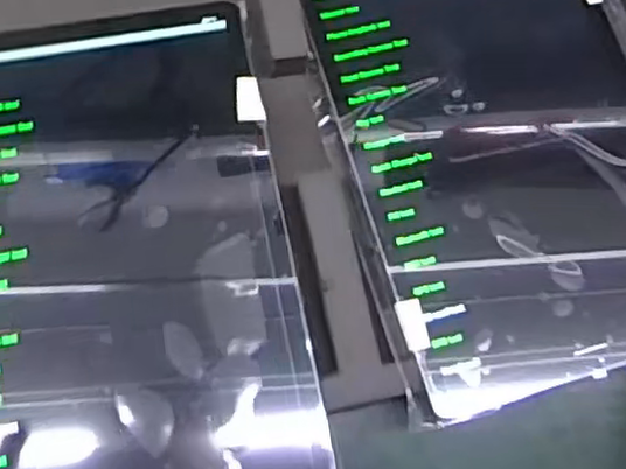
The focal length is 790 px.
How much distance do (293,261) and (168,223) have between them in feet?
0.213

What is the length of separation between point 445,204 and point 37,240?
0.673 ft

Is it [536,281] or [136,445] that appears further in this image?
[536,281]

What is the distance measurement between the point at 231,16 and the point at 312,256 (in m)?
0.141

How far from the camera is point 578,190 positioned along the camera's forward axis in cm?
41.2

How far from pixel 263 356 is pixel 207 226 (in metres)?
0.070

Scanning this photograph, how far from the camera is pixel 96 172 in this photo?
0.395 metres

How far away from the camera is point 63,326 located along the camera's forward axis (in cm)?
37.1

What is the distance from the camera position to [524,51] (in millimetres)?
437

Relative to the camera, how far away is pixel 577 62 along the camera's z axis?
0.440 m

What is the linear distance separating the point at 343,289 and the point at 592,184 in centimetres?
14.3

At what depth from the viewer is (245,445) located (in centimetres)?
36.3

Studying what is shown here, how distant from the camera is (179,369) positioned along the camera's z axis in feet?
1.215

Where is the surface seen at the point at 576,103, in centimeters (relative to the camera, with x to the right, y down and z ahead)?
(14.5, -7.3, 43.1)

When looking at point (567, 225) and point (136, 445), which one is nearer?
point (136, 445)

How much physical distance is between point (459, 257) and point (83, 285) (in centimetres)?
18.6

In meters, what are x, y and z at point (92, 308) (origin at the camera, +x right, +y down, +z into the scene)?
(-0.104, 0.035, 0.373)

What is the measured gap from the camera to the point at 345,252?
0.397m

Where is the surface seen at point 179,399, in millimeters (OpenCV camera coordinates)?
(-62, 76, 366)

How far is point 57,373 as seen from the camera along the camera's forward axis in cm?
36.6

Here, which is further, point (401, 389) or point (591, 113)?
point (591, 113)
